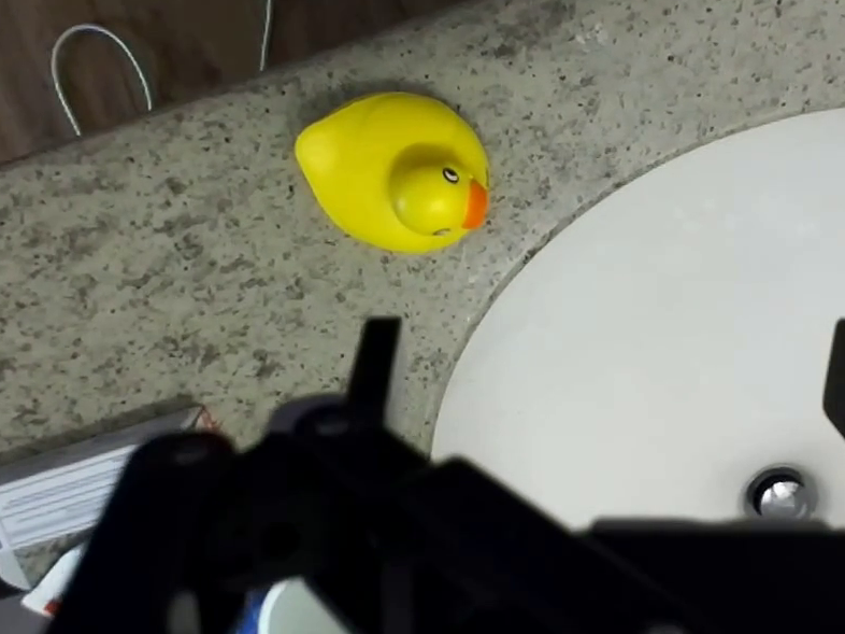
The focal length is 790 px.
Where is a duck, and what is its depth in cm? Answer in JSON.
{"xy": [358, 173], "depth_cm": 35.2}
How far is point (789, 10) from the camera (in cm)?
37.0
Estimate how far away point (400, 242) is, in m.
0.36
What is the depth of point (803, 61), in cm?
37.5
